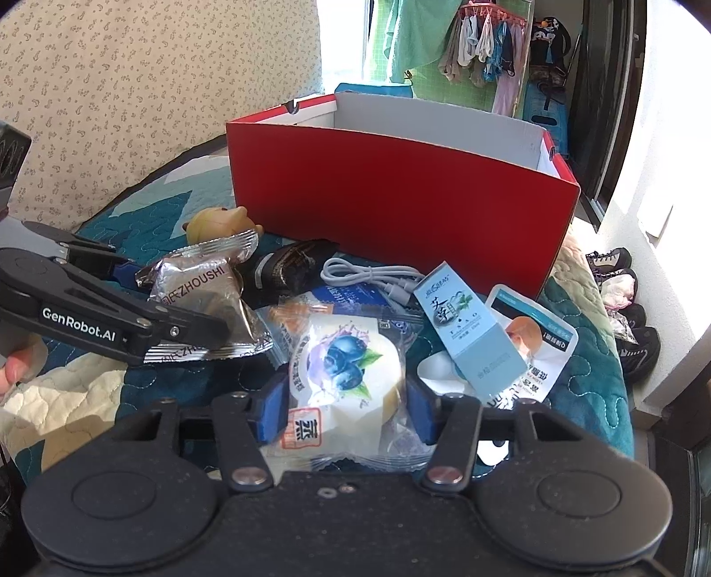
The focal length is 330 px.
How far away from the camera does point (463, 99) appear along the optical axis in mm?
1558

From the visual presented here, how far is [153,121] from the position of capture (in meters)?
0.69

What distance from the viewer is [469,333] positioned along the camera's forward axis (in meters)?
0.16

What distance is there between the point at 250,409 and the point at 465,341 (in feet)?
0.37

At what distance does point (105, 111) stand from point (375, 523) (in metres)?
0.92

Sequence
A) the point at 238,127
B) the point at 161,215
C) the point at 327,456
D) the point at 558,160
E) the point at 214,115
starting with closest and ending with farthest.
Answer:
the point at 327,456 < the point at 558,160 < the point at 238,127 < the point at 161,215 < the point at 214,115

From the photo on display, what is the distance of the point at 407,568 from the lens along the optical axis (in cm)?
3.5

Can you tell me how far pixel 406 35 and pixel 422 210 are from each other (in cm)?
171.6

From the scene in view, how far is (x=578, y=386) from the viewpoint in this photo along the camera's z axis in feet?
0.59

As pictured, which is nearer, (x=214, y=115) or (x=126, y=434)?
(x=126, y=434)

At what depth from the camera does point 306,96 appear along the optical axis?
126.5cm

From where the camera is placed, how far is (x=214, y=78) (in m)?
0.79

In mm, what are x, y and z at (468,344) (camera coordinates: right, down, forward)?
(60, 20, 157)

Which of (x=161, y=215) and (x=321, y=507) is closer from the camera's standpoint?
(x=321, y=507)

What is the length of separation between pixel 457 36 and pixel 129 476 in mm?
1978

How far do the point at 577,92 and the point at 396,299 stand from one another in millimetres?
2317

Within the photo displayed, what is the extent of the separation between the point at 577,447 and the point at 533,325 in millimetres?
159

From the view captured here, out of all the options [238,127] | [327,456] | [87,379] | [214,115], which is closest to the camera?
[327,456]

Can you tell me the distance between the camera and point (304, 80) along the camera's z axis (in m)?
1.19

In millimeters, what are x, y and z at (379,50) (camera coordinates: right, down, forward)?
(192, -1574, 1614)

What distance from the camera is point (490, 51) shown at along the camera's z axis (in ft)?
3.82

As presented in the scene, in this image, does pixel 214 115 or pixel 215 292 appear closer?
pixel 215 292

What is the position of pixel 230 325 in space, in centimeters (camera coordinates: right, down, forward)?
(-6.9, 1.3, 18.6)
